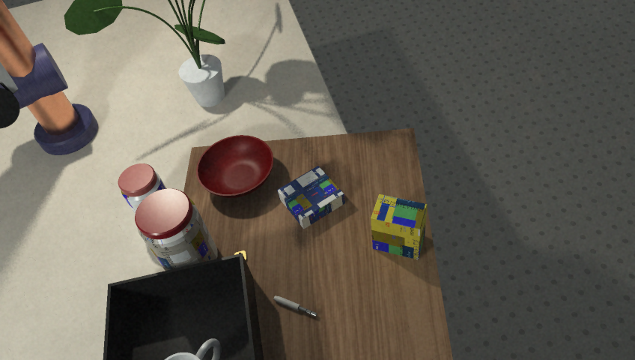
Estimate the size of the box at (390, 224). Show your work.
Real size ≈ 8.0 cm
Opposite edges: (371, 221), (425, 232)
Apparent size = sqrt((425 - 371)^2 + (232 - 221)^2) = 55 px
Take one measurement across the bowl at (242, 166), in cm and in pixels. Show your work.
Real size ≈ 13.5 cm
Opposite edges: (197, 166), (272, 166)
Apparent size = 272 - 197 = 75 px
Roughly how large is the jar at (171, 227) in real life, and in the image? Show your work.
Real size ≈ 11.9 cm
Opposite edges: (153, 192), (190, 264)
Apparent size = sqrt((190 - 153)^2 + (264 - 192)^2) = 81 px
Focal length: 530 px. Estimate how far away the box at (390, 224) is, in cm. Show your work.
Depth = focal length * real size / apparent size = 530 * 8.0 / 55 = 77.1 cm
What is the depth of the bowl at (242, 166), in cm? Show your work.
Depth = focal length * real size / apparent size = 530 * 13.5 / 75 = 95.4 cm
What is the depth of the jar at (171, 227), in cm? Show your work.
Depth = focal length * real size / apparent size = 530 * 11.9 / 81 = 77.9 cm
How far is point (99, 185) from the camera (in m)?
0.993
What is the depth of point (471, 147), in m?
2.099
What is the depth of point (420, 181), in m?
0.909
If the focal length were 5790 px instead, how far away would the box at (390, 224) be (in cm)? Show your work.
Depth = focal length * real size / apparent size = 5790 * 8.0 / 55 = 842.2 cm
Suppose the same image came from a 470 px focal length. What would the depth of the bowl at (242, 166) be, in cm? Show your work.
Depth = focal length * real size / apparent size = 470 * 13.5 / 75 = 84.6 cm
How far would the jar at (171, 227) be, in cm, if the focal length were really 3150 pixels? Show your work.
Depth = focal length * real size / apparent size = 3150 * 11.9 / 81 = 462.8 cm
